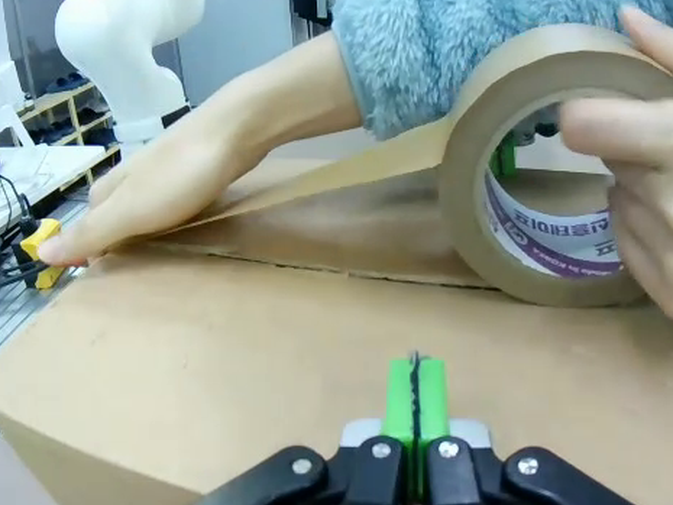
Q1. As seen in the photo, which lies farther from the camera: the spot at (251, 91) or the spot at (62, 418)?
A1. spot at (251, 91)

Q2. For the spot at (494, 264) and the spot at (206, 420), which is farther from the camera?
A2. spot at (494, 264)

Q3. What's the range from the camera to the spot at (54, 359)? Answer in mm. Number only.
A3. 196

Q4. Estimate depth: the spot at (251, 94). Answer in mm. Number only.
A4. 246

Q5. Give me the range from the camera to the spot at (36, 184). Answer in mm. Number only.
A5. 898

